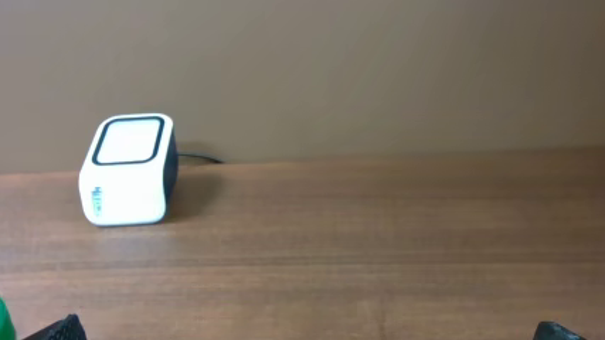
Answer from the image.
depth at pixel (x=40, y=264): 0.44 meters.
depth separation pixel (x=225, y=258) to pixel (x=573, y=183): 0.11 meters.
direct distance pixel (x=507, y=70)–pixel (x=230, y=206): 0.40 meters.
